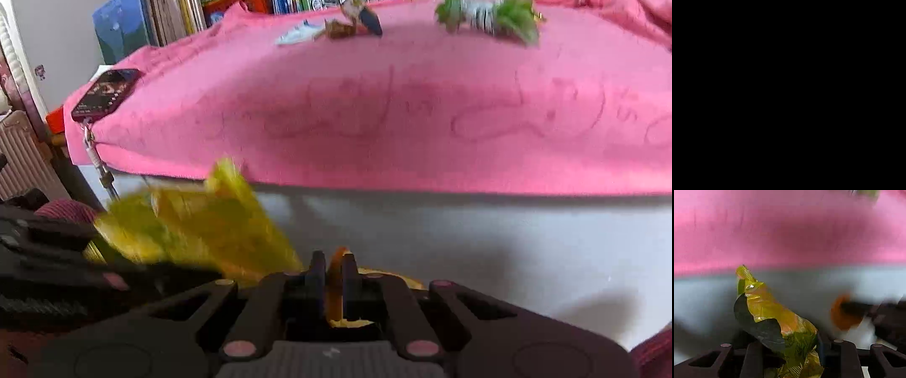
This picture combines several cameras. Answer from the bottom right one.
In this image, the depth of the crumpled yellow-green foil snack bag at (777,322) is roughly 0.11 m.
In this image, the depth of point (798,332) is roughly 0.11 m.
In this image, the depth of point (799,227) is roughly 0.23 m.
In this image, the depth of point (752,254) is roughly 0.24 m.
